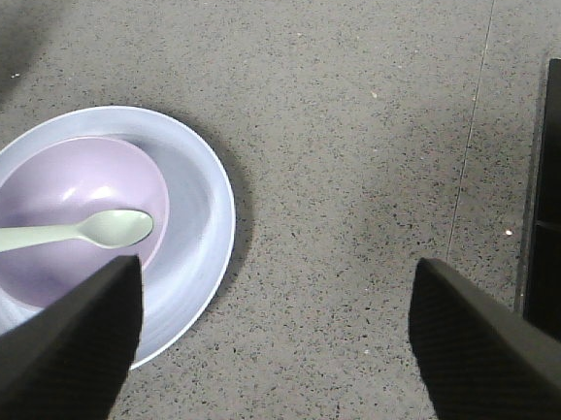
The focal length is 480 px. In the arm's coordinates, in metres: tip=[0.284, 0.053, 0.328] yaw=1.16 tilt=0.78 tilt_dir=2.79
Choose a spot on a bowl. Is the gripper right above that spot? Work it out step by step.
Bowl: pixel (82, 177)
Spot straight below the gripper: (293, 350)
Gap right in the picture: about -0.183 m
Gap up in the picture: about 0.138 m
Picture right, in the arm's axes = (cos(yaw), sin(yaw)) = (cos(1.16), sin(1.16)) = (0.399, 0.917)
Picture up, in the arm's axes = (-sin(yaw), cos(yaw)) = (-0.917, 0.399)
Move = gap right * picture right + gap up * picture up = -0.183 * (0.399, 0.917) + 0.138 * (-0.917, 0.399) = (-0.200, -0.113) m
New position = tip + move = (0.284, 0.053) + (-0.200, -0.113) = (0.084, -0.060) m
Distance to move = sqrt((-0.200)^2 + (-0.113)^2) = 0.230 m
Lined up (within 0.02 m)? 0.230 >= 0.02, so no
